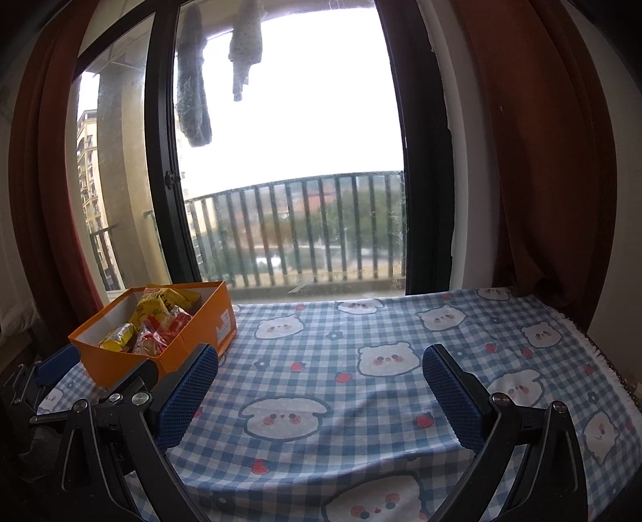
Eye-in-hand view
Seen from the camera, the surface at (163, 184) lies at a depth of 63.0 cm.
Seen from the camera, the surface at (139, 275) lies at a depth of 218.9 cm.
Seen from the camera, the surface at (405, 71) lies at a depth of 47.8 cm.
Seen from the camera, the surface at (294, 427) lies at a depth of 27.7 cm.
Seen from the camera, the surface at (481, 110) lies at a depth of 39.6 cm.
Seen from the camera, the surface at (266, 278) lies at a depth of 82.4 cm.
